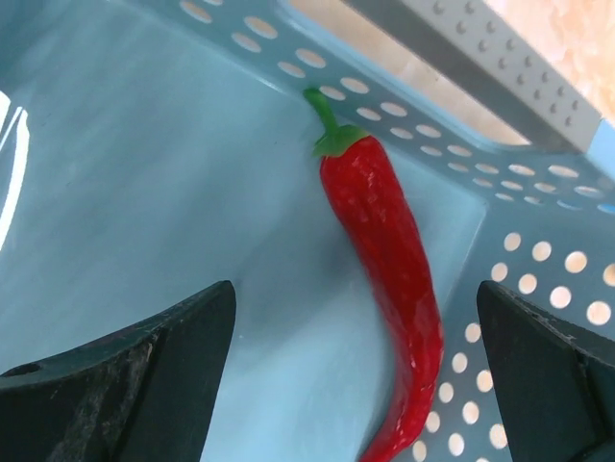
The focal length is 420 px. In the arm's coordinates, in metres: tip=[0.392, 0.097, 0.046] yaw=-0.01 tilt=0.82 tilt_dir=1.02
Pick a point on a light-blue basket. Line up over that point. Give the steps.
Light-blue basket: pixel (147, 196)
Where the gripper would land: (327, 273)
Gap right in the image ≈ -0.063 m
Gap up in the image ≈ 0.034 m
Image right, in the arm's axes = (cos(yaw), sin(yaw)) = (cos(-0.01), sin(-0.01)) = (1.000, -0.010)
Image up, in the arm's axes = (-sin(yaw), cos(yaw)) = (0.010, 1.000)
Move = gap right * image right + gap up * image up = -0.063 * (1.000, -0.010) + 0.034 * (0.010, 1.000) = (-0.063, 0.035) m
Target = tip + move = (0.392, 0.097) + (-0.063, 0.035) = (0.329, 0.132) m
Length of the move = sqrt((-0.063)^2 + 0.035^2) = 0.072 m
Lined up to begin with (within 0.02 m)? 0.072 >= 0.02, so no
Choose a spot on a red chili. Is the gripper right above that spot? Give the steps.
Red chili: pixel (359, 180)
Where the gripper would land: (327, 273)
Gap right in the image ≈ 0.000 m
Gap up in the image ≈ 0.040 m
Image right, in the arm's axes = (cos(yaw), sin(yaw)) = (cos(-0.01), sin(-0.01)) = (1.000, -0.010)
Image up, in the arm's axes = (-sin(yaw), cos(yaw)) = (0.010, 1.000)
Move = gap right * image right + gap up * image up = 0.000 * (1.000, -0.010) + 0.040 * (0.010, 1.000) = (0.000, 0.040) m
Target = tip + move = (0.392, 0.097) + (0.000, 0.040) = (0.392, 0.137) m
Length of the move = sqrt(0.000^2 + 0.040^2) = 0.040 m
Lined up (within 0.02 m)? 0.040 >= 0.02, so no
